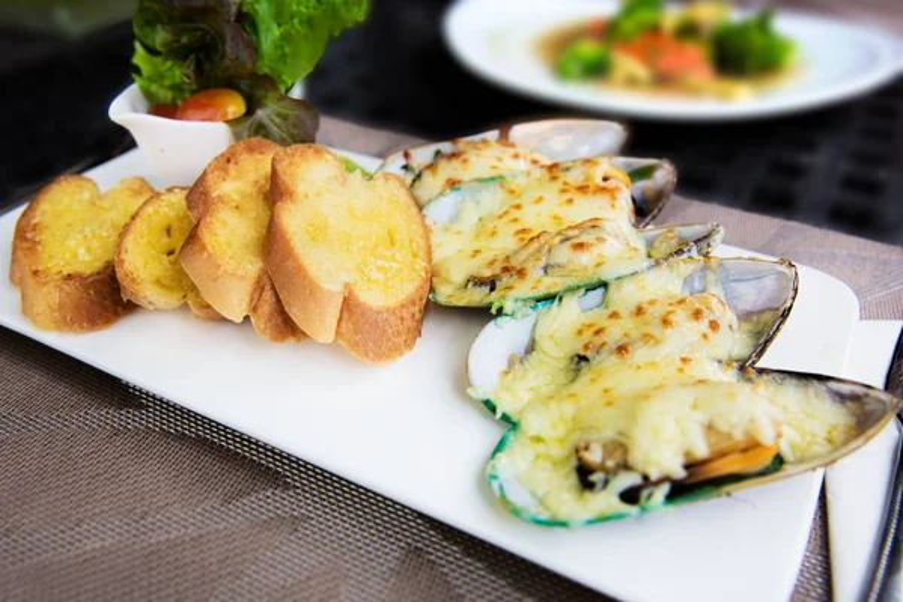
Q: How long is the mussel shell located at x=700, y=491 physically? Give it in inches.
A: 3.6 in
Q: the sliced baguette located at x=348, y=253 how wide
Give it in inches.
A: 1.7 in
